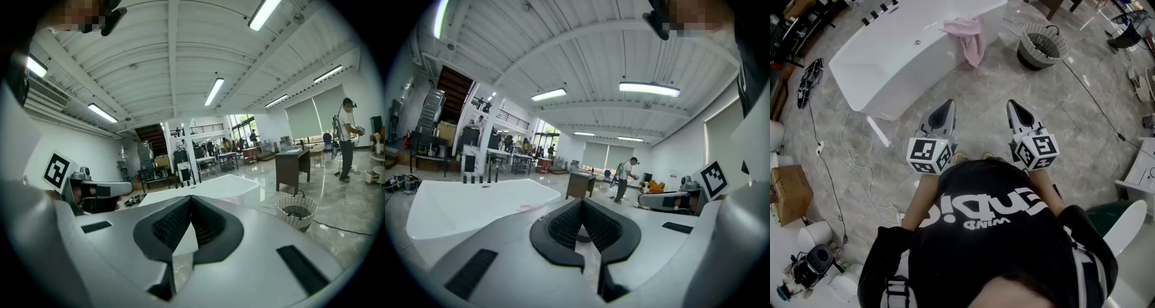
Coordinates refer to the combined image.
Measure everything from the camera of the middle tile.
When the spot at pixel (602,153) and the dark desk at (580,184) are compared by camera distance, the farther is the spot at pixel (602,153).
Along the camera's viewing axis, the person at (624,179) is 2.60 m out.
Of the spot at pixel (625,89) and the spot at pixel (614,141), the one in front from the camera's view is the spot at pixel (625,89).
Depth-wise, of the spot at pixel (536,123) and the spot at pixel (600,112), the nearer is the spot at pixel (600,112).
From the viewpoint of this photo, the spot at pixel (610,136) is 5.29 m away.
The vector from the person at (624,179) to the dark desk at (580,184) has a length of 1.45 m.
